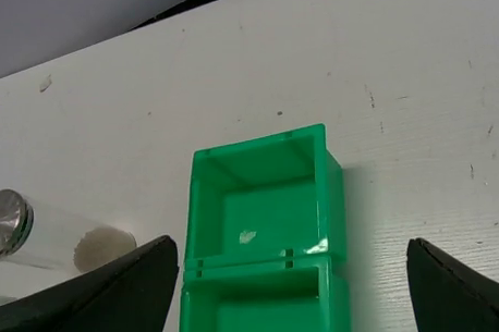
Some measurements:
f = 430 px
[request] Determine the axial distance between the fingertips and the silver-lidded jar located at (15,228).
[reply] 142 millimeters.
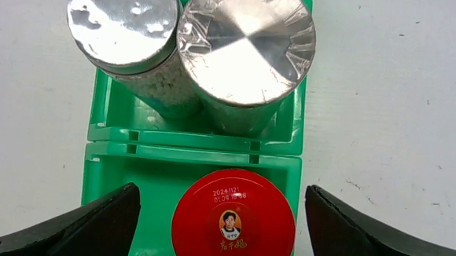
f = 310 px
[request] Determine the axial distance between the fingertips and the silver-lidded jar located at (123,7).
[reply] 72 millimeters.
